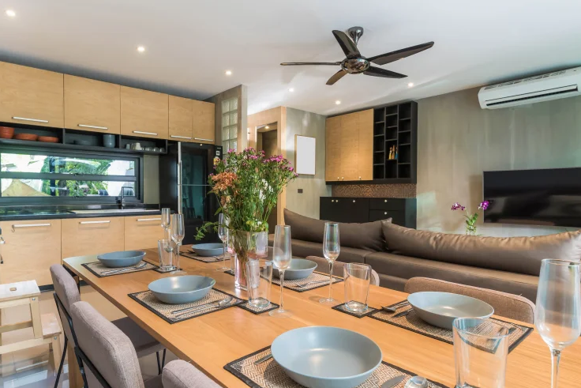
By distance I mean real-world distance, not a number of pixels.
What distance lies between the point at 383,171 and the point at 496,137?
5.58 ft

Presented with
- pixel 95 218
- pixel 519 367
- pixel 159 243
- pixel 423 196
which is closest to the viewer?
pixel 519 367

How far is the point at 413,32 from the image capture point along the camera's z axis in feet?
10.7

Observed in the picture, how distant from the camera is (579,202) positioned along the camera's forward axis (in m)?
4.14

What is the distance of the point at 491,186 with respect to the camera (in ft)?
15.8

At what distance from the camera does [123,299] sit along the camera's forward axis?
1.20 m

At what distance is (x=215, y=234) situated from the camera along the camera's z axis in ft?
15.9

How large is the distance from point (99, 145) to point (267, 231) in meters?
3.72

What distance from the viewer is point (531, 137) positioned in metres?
4.61

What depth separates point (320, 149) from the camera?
674 cm

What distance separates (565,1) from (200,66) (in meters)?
3.40

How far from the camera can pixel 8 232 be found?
10.6 ft

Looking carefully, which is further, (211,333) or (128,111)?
(128,111)

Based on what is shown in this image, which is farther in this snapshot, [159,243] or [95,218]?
[95,218]

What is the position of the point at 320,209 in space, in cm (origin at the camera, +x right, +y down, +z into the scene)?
(58, 31, 663)

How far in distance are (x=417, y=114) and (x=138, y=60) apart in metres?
4.19

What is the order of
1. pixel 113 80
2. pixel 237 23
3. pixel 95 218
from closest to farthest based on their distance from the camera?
1. pixel 237 23
2. pixel 95 218
3. pixel 113 80

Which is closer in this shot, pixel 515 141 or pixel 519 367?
pixel 519 367

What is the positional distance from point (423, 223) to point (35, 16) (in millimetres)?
5399

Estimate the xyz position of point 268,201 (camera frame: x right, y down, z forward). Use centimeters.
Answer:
(-9, 3, 130)

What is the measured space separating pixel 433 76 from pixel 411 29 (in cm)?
149

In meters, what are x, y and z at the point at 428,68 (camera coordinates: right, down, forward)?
(1.64, -1.48, 4.22)

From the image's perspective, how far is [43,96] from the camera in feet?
11.9
